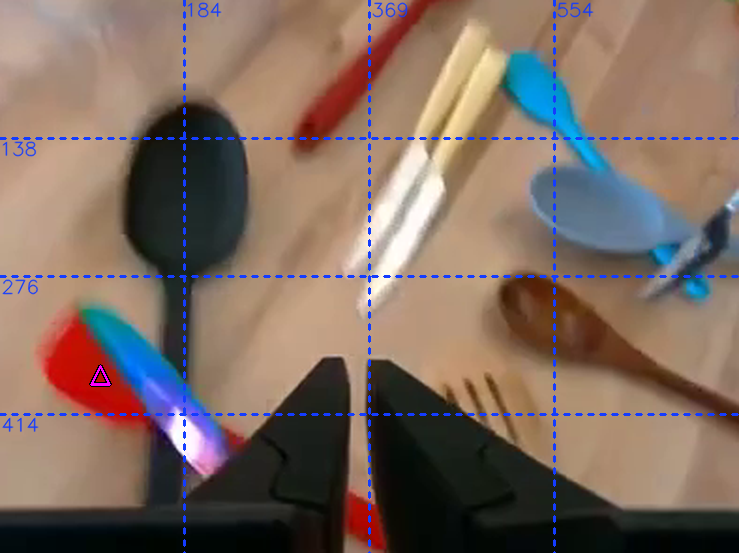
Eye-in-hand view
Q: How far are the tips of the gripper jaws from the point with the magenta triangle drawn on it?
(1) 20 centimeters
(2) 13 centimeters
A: (1)
